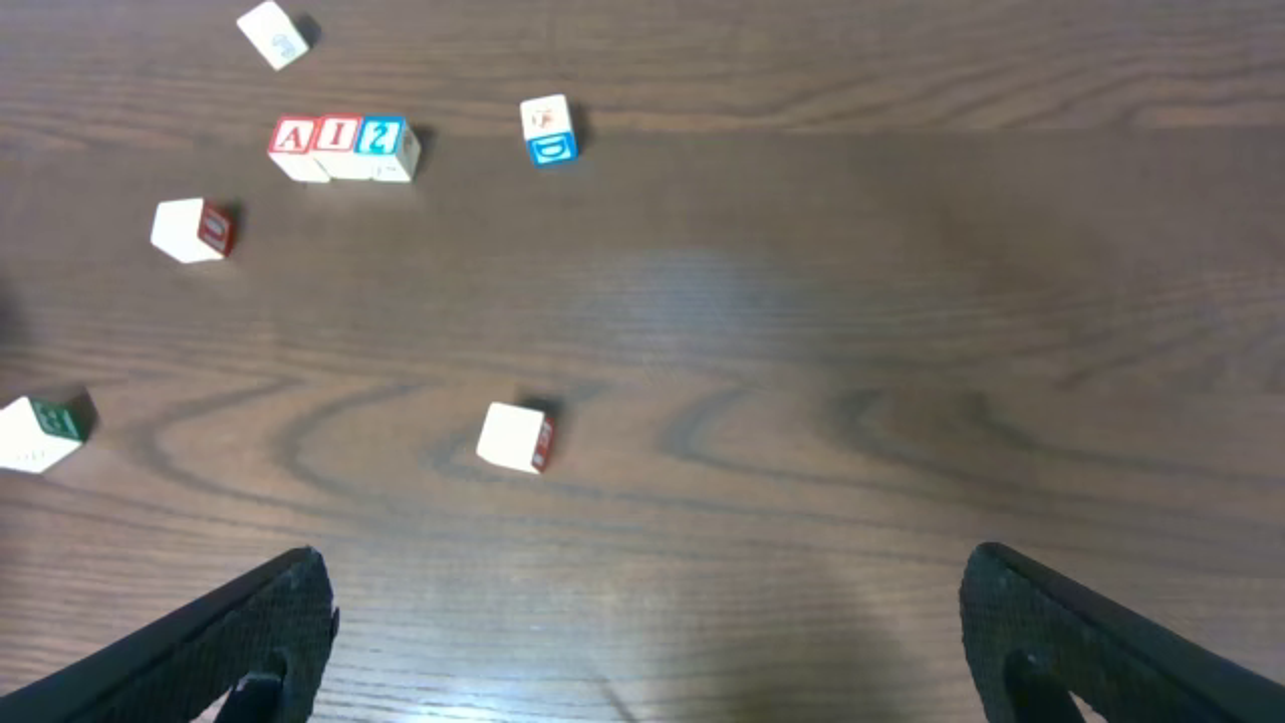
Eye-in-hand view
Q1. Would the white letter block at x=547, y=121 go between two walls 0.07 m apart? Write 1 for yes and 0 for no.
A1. 1

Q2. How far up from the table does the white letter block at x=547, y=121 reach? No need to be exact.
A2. Its top is 0.03 m up.

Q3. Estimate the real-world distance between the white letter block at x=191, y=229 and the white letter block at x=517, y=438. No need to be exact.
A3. 0.26 m

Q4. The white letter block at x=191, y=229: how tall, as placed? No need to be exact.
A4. I'd say 0.03 m.

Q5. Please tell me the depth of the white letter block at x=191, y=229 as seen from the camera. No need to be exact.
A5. Roughly 0.41 m from the viewpoint.

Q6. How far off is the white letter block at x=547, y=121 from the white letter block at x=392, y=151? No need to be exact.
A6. 0.10 m or so.

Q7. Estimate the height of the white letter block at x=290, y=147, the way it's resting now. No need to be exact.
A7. Its top is 0.03 m up.

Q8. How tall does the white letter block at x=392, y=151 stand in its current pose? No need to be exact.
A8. It stands 0.03 m high.

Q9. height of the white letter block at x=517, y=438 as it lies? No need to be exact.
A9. It stands 0.03 m high.

